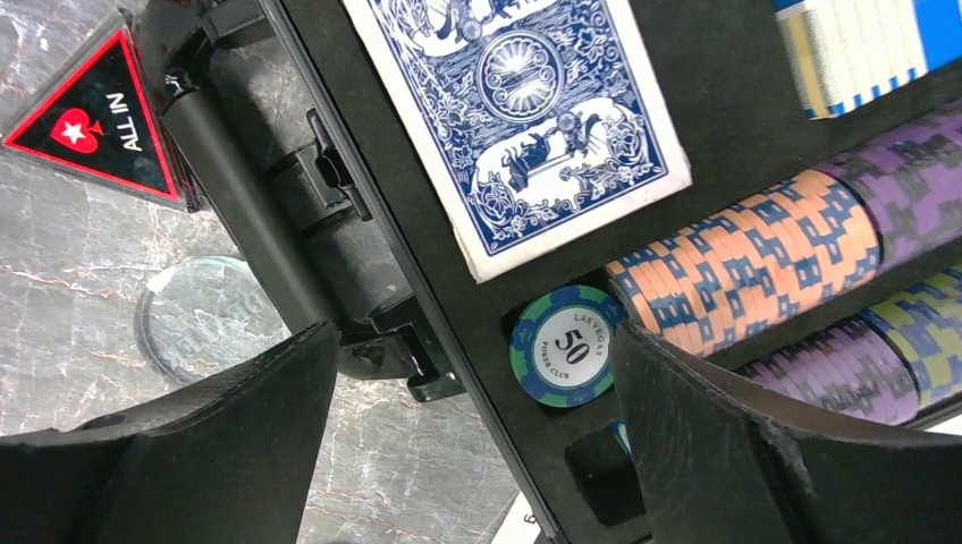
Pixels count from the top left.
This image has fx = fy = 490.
Operator: Work out how far left or right the blue-green chip at (566, 325) is from the claw. Give it in cm.
Robot: right by 2.9
Operator: Fingertips to the red triangular marker at (89, 130), what's the distance? Give it in cm. Leave out the unit.
Robot: 15.2
